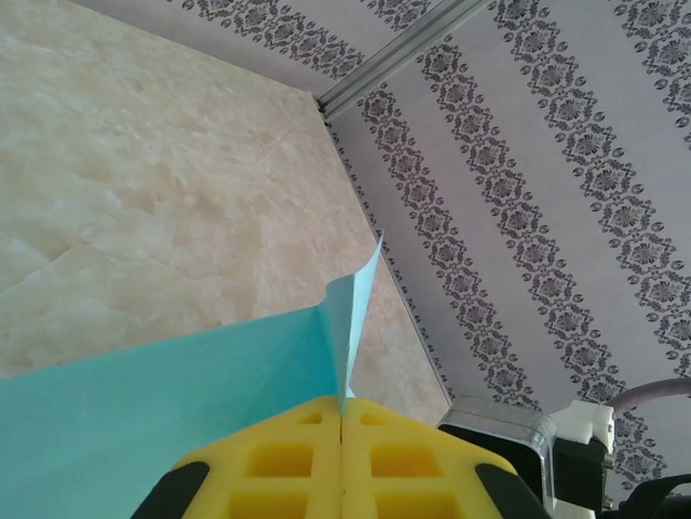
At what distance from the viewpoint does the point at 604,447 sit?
0.153 meters

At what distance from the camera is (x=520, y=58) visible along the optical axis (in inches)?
25.97

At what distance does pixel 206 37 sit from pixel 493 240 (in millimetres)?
529

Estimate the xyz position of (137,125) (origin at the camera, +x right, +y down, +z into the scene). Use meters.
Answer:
(-0.195, -0.133, 0.408)

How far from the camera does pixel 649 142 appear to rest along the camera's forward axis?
59.1cm

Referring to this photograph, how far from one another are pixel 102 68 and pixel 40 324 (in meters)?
0.262

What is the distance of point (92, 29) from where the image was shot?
1.355 ft

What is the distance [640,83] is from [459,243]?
0.342 m

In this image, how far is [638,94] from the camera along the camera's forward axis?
23.31 inches

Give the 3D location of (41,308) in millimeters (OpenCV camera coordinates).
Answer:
(-198, 30, 280)

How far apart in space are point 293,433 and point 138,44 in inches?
20.13

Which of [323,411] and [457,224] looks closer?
[323,411]

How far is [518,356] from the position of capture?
719mm

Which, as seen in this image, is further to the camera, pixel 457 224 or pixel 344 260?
pixel 457 224

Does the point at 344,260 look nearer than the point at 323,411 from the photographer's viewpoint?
No

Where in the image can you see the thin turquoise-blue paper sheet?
[162, 400]

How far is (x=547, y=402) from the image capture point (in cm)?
70.4

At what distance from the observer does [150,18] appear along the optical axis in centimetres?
48.2
